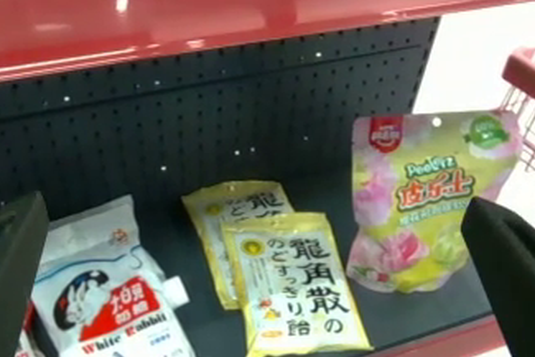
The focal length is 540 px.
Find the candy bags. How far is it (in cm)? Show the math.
Position in the image: (305, 277)
Opposite edges: (238, 297), (345, 277)
Apparent span = √((345 - 238)² + (297 - 277)²) = 109 px
Actual span ≈ 12.5 cm
Distance from the camera = focal length · actual span / apparent span = 540 · 12.5 / 109 = 61.9 cm
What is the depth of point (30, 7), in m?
0.205
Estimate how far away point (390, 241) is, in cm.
57.2
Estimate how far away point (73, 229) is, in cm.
59.9
